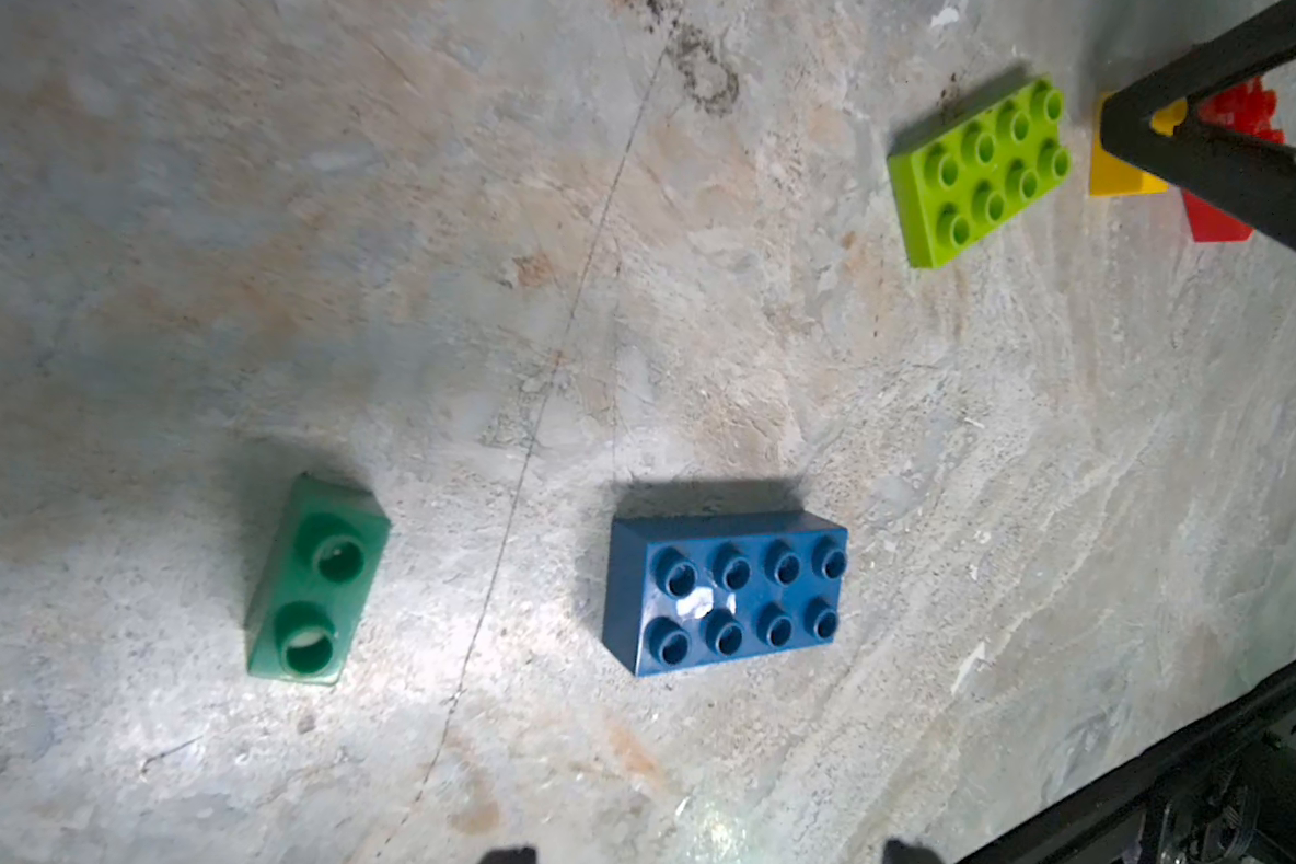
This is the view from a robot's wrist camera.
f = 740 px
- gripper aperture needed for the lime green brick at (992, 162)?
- 1.2 in
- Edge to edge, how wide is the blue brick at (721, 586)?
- 1.3 in
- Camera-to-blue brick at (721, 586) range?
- 7.0 in
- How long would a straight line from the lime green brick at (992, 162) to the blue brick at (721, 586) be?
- 5.4 in
